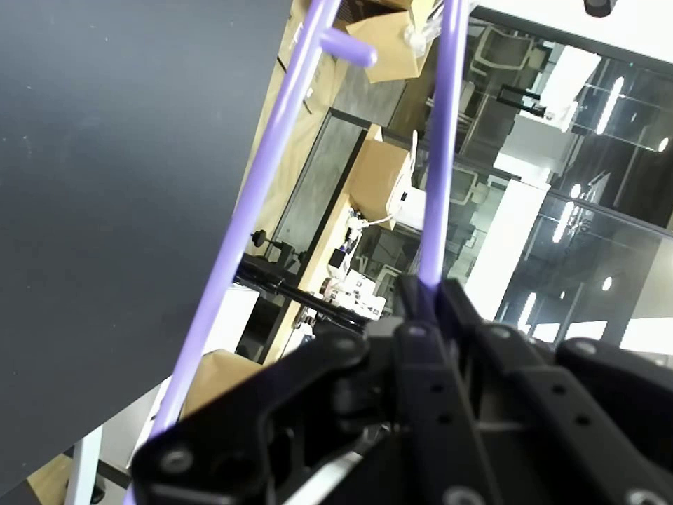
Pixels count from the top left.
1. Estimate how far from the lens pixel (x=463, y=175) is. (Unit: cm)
407.5 cm
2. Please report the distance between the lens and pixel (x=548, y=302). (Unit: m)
3.699 m
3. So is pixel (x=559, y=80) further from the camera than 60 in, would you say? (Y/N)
Y
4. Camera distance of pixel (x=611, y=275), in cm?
356.3 cm
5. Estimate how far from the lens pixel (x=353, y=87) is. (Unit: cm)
357.7 cm
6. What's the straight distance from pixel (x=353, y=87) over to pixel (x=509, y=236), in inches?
58.7 in
